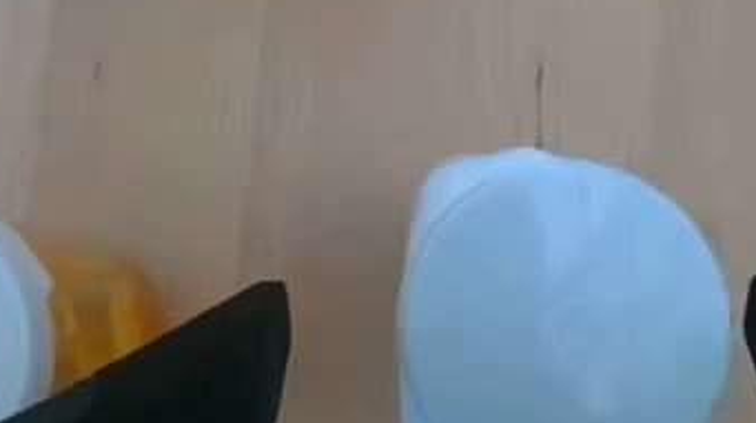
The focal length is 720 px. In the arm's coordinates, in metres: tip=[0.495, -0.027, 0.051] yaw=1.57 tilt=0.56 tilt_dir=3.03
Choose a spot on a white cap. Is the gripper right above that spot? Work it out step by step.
White cap: at (564, 302)
Going straight down, the gripper lands at: (532, 312)
Gap right in the image ≈ -0.001 m
Gap up in the image ≈ 0.000 m
Image right, in the arm's axes = (cos(yaw), sin(yaw)) = (cos(1.57), sin(1.57)) = (0.001, 1.000)
Image up, in the arm's axes = (-sin(yaw), cos(yaw)) = (-1.000, 0.001)
Move = gap right × image right + gap up × image up = -0.001 × (0.001, 1.000) + 0.000 × (-1.000, 0.001) = (0.000, -0.001) m
New position = tip + move = (0.495, -0.027) + (0.000, -0.001) = (0.495, -0.028) m
Length of the move = √(0.000² + (-0.001)²) = 0.001 m
Lined up (within 0.02 m)? 0.001 < 0.02, so yes
